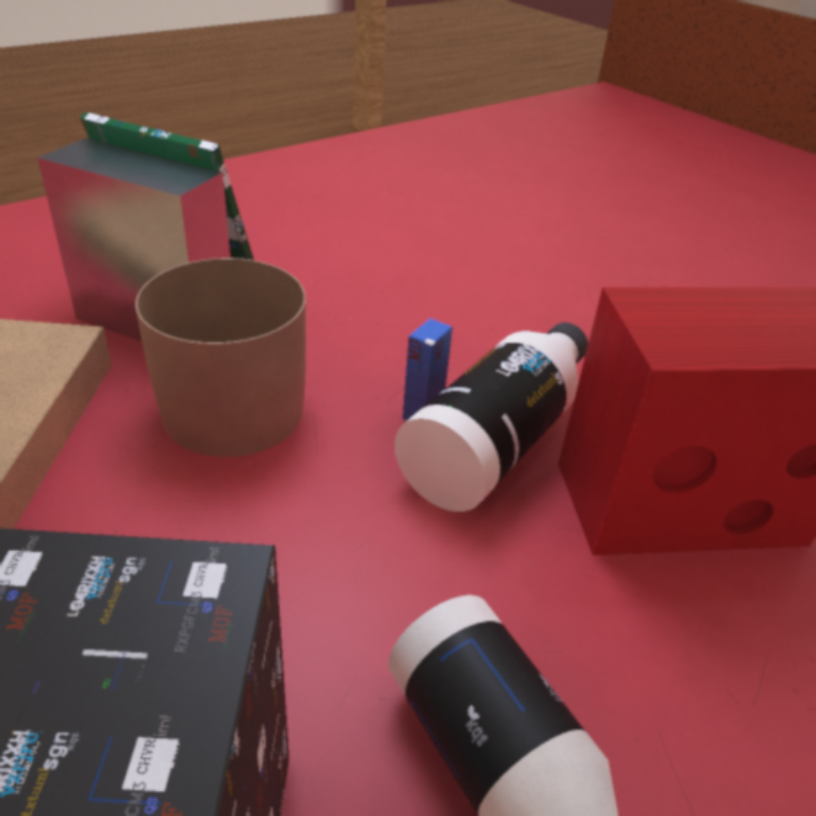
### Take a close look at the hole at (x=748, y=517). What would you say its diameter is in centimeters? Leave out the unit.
2.7

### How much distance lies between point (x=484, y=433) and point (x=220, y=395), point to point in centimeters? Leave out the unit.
15.0

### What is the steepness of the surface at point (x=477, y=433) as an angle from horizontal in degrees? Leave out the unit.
31

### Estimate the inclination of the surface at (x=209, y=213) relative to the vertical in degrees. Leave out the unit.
0

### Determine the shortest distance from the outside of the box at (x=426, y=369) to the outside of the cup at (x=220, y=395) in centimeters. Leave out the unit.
6.2

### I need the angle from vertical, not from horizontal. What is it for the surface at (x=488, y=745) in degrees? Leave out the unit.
49

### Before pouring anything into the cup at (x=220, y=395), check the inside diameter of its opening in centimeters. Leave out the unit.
9.5

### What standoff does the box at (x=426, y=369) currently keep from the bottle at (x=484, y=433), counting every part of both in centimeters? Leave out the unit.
1.3

